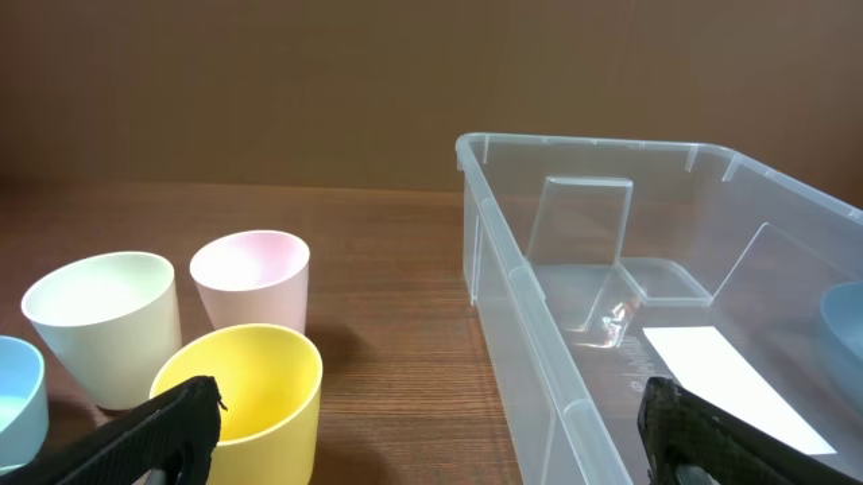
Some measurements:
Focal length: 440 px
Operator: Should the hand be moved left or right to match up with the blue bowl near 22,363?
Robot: left
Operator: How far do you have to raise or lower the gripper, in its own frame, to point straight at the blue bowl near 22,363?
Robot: It's 4.4 inches down.
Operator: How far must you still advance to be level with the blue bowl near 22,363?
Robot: Looks like 5.3 inches.
